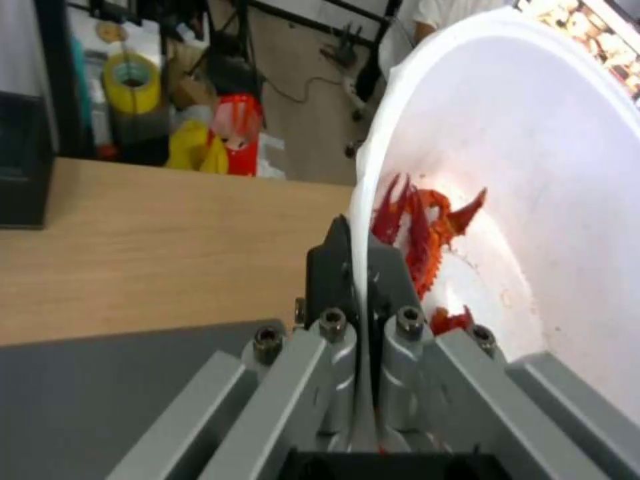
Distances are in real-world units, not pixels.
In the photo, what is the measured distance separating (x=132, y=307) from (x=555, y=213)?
547 mm

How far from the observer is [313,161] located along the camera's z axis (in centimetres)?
205.5

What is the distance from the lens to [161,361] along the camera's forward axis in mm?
485

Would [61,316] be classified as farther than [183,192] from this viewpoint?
No

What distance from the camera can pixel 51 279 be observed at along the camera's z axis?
1.595 feet

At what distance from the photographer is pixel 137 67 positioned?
0.859 metres

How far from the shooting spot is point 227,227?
2.100 ft

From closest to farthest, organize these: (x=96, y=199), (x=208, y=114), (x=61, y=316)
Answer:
(x=61, y=316) < (x=96, y=199) < (x=208, y=114)

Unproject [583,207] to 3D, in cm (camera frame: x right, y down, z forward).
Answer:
(16.8, -1.6, 20.4)

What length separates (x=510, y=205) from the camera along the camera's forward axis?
0.742ft

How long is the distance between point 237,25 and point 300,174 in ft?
3.186

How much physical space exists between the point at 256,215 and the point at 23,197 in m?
0.367

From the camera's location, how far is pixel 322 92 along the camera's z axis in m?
2.440

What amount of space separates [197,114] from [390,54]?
1.154 metres

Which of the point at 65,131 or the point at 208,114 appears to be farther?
the point at 208,114

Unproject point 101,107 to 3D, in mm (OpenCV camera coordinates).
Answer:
(-538, -246, 791)

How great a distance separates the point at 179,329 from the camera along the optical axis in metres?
0.518

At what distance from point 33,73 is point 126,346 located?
0.449 metres

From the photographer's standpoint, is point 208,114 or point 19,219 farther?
point 208,114

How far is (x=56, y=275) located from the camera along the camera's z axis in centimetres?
49.1

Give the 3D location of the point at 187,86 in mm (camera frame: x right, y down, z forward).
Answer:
(-663, -581, 1627)

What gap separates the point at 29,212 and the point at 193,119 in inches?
41.78

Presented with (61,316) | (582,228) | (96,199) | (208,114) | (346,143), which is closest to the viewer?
(582,228)
